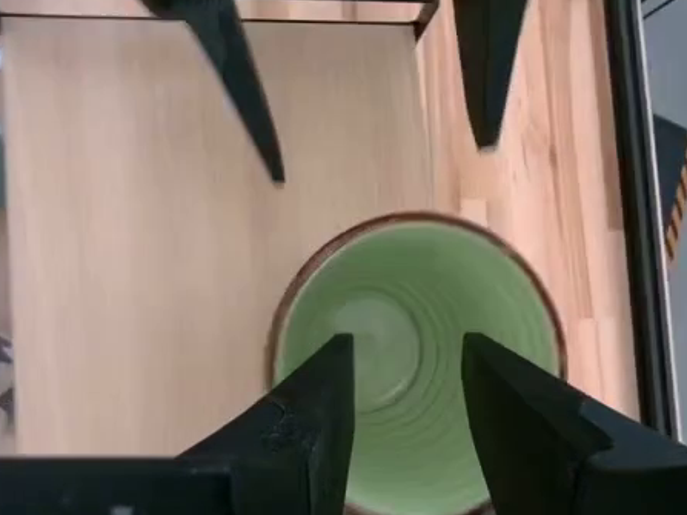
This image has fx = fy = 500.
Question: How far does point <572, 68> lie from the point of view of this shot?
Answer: 44.7 centimeters

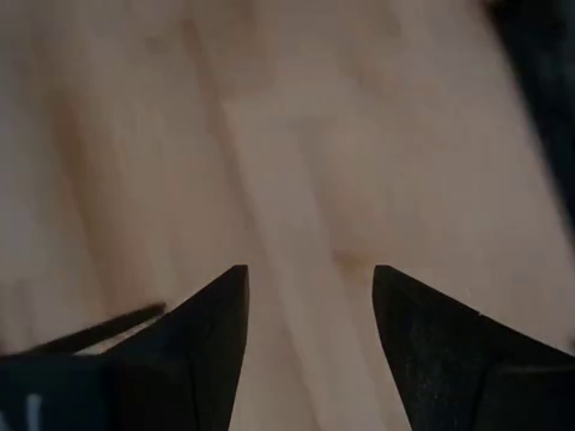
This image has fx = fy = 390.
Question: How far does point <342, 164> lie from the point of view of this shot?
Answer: 28.2 centimeters

